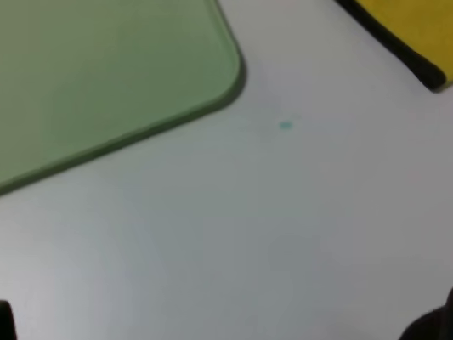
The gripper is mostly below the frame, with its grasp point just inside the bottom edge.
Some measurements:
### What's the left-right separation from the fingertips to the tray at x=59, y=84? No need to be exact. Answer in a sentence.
Measured sideways from the fingers, the position of the tray at x=59, y=84 is 11 cm to the left.

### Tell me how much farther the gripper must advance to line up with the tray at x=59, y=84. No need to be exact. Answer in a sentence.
In the gripper's forward direction, the gap from the tips to the tray at x=59, y=84 measures 30 cm.

